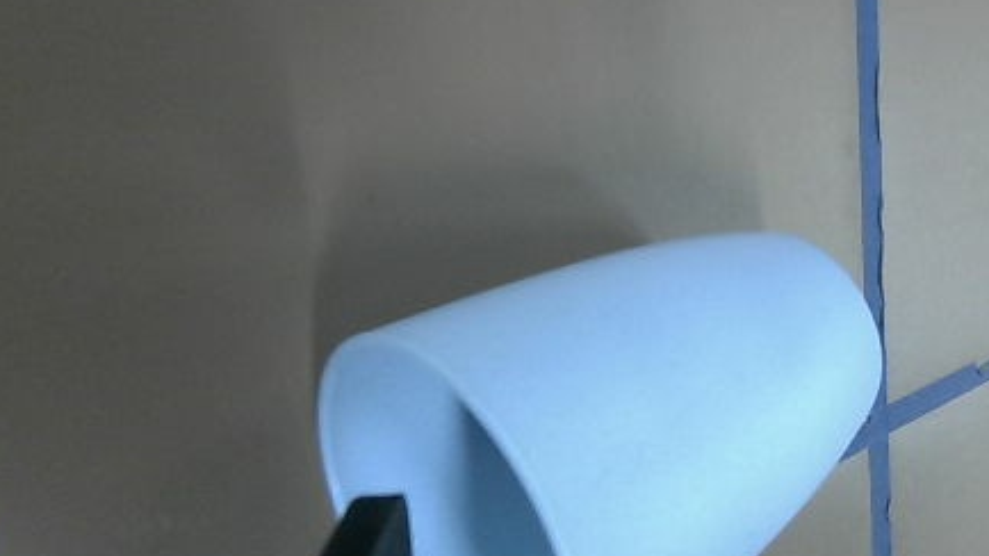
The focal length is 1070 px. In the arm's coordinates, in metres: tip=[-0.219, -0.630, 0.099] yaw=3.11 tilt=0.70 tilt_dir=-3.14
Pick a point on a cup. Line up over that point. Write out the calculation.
Cup: pixel (600, 431)
Spot straight below the gripper: (617, 464)
Offset right in the picture ~ 0.000 m
Offset up in the picture ~ 0.005 m
Picture right, in the arm's axes = (cos(yaw), sin(yaw)) = (cos(3.11), sin(3.11)) = (-1.000, 0.032)
Picture up, in the arm's axes = (-sin(yaw), cos(yaw)) = (-0.032, -1.000)
Move = offset right * picture right + offset up * picture up = 0.000 * (-1.000, 0.032) + 0.005 * (-0.032, -1.000) = (0.000, -0.005) m
Goal = tip + move = (-0.219, -0.630) + (0.000, -0.005) = (-0.219, -0.635) m
Distance to move = sqrt(0.000**2 + (-0.005)**2) = 0.005 m
Lined up to begin with (within 0.02 m)? 0.005 < 0.02, so yes
